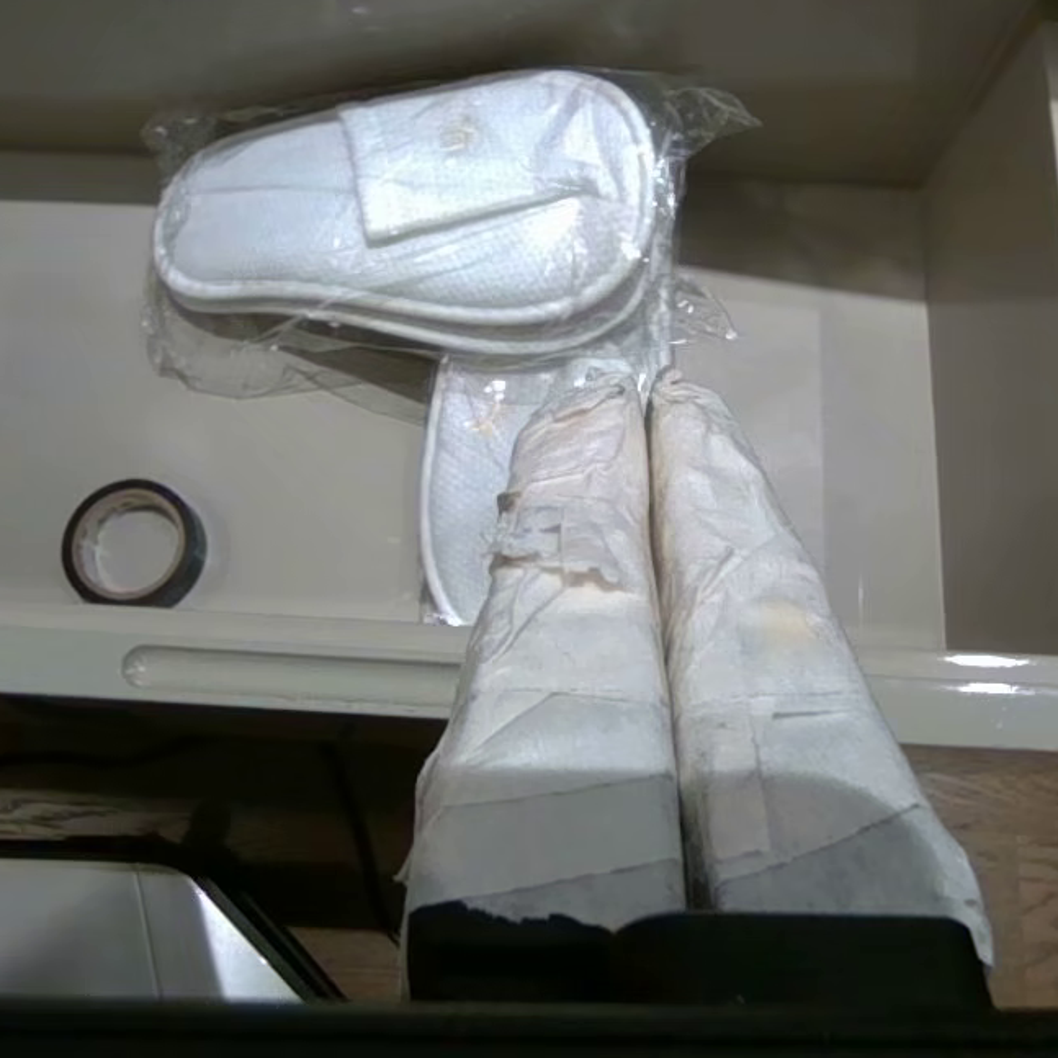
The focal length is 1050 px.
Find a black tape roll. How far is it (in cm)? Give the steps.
Position in the image: (126, 496)
Opposite edges: (64, 538), (205, 546)
Apparent size = √((205 - 64)² + (546 - 538)²) = 141 px
Real size ≈ 6.3 cm
Distance = focal length × real size / apparent size = 1050 × 6.3 / 141 = 46.9 cm
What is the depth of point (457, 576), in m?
0.447
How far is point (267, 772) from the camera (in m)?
0.860
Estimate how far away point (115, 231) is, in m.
0.513
